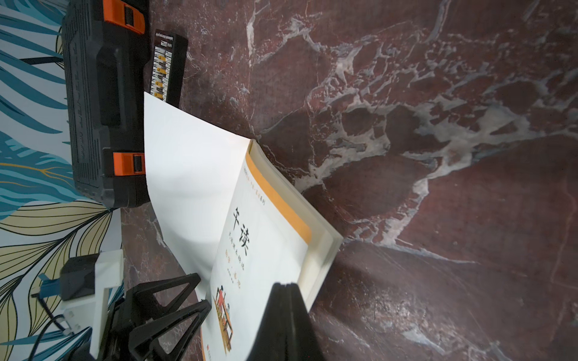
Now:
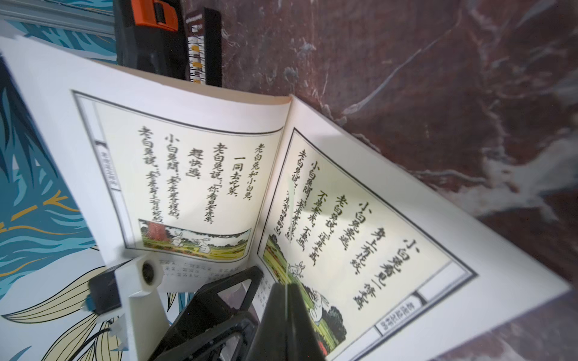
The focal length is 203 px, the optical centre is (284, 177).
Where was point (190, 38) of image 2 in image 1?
[157, 47]
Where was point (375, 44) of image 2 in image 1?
[276, 102]
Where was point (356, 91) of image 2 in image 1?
[266, 122]
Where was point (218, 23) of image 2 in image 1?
[185, 46]
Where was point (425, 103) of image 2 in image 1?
[292, 136]
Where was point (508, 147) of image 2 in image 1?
[315, 159]
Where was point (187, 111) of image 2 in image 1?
[166, 114]
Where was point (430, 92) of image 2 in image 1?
[294, 131]
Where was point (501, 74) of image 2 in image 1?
[314, 130]
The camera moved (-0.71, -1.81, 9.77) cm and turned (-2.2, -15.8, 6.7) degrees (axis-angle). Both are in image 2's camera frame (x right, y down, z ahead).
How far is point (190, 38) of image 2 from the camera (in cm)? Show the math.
In image 1: (157, 47)
Lens distortion: small, but non-square pixels can throw off triangulation
Depth ≈ 25.7 cm
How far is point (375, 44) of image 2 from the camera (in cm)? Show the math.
In image 1: (276, 102)
Lens distortion: small, but non-square pixels can throw off triangulation
Depth ≈ 10.6 cm
